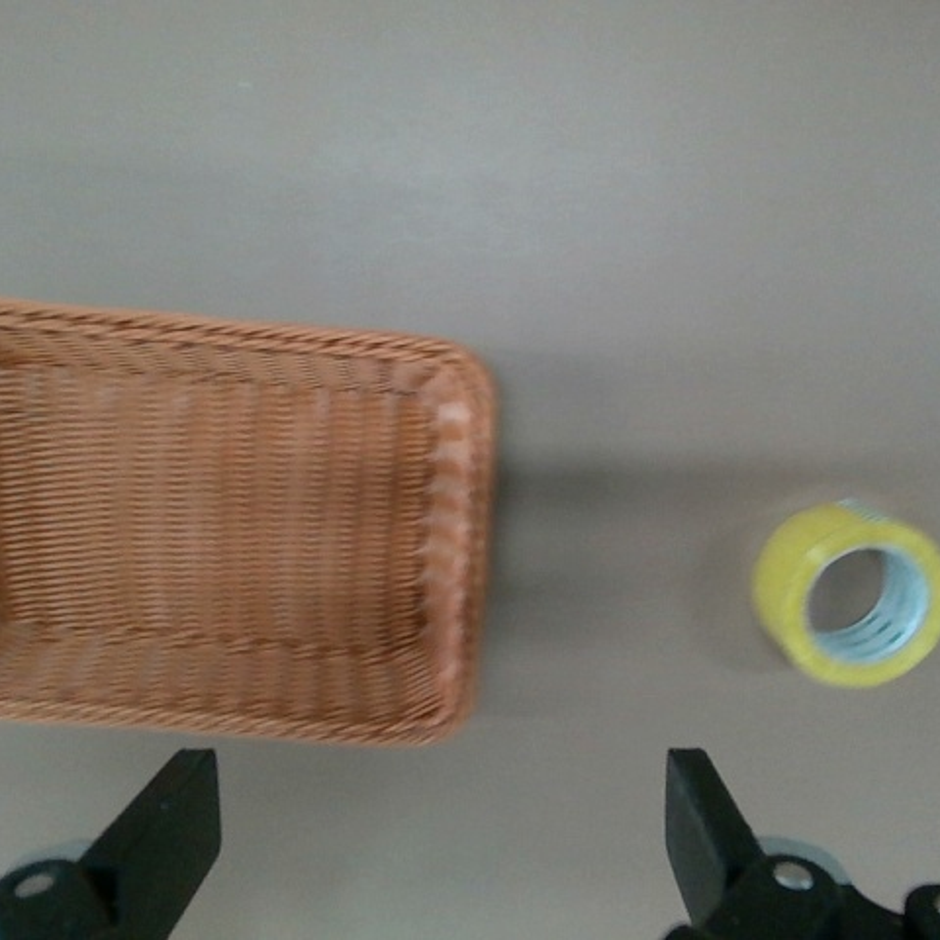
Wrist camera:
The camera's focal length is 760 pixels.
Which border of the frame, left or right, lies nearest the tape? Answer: right
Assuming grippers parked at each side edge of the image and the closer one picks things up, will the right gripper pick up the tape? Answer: yes
